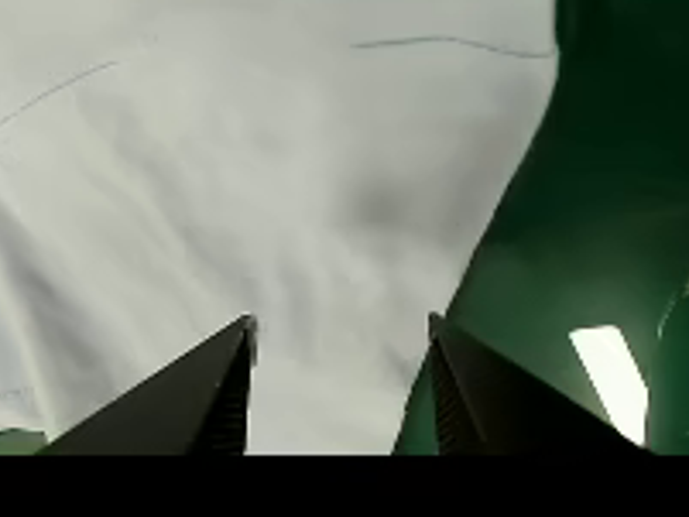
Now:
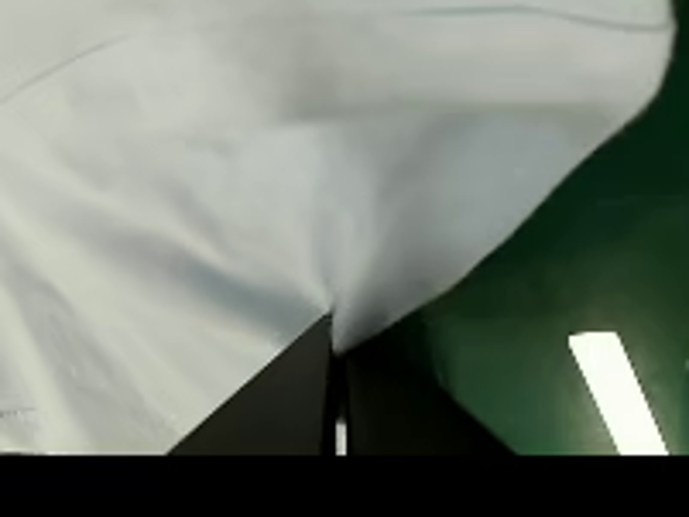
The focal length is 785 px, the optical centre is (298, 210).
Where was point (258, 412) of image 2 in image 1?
on the gripper
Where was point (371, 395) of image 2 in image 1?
on the gripper
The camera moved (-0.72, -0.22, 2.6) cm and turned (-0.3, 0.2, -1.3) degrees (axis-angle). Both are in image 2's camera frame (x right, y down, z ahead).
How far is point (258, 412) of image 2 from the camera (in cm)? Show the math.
Same point in image 1: it moves with the camera, so can't triangulate
Depth by eye: about 14.0 cm
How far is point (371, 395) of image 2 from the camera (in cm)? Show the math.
Same point in image 1: it moves with the camera, so can't triangulate
Depth by eye: about 14.7 cm
